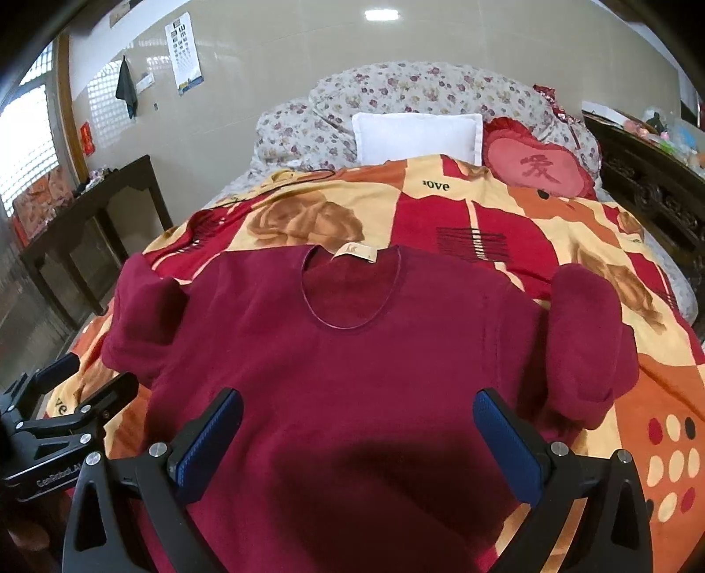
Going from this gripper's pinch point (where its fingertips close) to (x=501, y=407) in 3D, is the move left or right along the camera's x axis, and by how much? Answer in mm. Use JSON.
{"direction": "right", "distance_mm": 55}

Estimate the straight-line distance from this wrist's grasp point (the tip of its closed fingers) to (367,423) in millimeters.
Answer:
76

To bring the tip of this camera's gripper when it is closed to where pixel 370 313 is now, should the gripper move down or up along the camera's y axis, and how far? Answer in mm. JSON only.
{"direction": "up", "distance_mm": 36}

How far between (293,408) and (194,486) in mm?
149

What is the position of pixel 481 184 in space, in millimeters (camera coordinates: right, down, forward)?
(248, -248, 446)

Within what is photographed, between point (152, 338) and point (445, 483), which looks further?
point (152, 338)

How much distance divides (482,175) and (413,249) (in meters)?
0.351

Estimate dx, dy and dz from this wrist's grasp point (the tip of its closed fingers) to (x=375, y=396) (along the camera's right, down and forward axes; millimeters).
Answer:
(16, 29, 79)

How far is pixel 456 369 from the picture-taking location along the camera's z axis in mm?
210

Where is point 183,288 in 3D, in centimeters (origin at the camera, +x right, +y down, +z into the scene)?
(-22.3, -3.2, 30.6)

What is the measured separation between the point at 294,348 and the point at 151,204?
1909 millimetres

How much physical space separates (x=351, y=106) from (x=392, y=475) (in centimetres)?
98.2

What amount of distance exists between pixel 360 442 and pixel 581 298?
0.195 metres

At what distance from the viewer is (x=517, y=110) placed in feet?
2.005

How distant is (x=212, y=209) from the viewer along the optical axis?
56.4 cm

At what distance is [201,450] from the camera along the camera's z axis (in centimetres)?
6.9

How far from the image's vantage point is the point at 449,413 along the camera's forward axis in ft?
0.615

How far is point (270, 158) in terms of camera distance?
2.828 feet

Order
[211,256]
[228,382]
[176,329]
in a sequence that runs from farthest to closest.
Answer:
[211,256] → [176,329] → [228,382]

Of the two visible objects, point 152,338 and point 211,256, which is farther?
point 211,256

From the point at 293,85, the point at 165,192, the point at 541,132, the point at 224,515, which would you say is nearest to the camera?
the point at 224,515

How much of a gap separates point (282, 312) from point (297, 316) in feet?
0.058

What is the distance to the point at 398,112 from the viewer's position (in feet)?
2.321

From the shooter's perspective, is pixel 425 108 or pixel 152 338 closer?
pixel 152 338

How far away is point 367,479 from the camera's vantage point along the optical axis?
16.2 centimetres

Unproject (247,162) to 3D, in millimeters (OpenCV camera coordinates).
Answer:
(-554, -776, 1179)

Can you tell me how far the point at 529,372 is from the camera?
19.2cm
